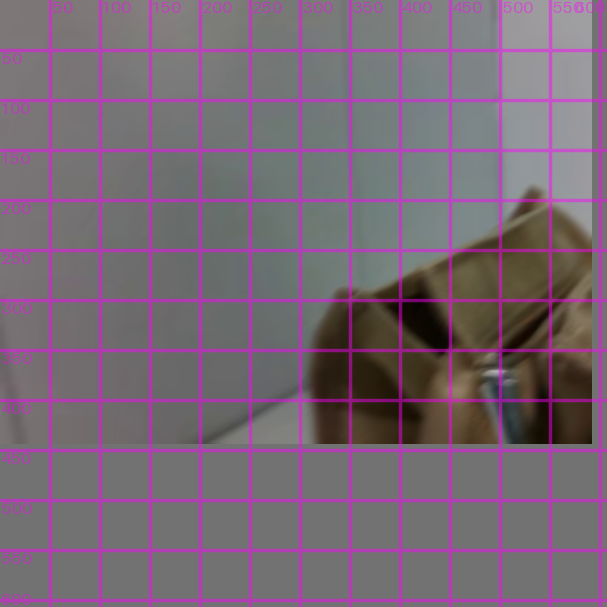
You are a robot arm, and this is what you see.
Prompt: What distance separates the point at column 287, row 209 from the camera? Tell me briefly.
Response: About 0.590 m from the camera.

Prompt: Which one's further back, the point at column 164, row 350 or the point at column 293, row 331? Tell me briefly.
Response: The point at column 293, row 331 is the farther one.

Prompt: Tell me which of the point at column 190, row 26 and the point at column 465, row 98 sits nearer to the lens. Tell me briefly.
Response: The point at column 190, row 26.

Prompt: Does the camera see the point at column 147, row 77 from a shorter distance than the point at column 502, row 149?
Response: yes

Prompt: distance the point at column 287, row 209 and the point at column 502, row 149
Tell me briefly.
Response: Roughly 0.490 m.

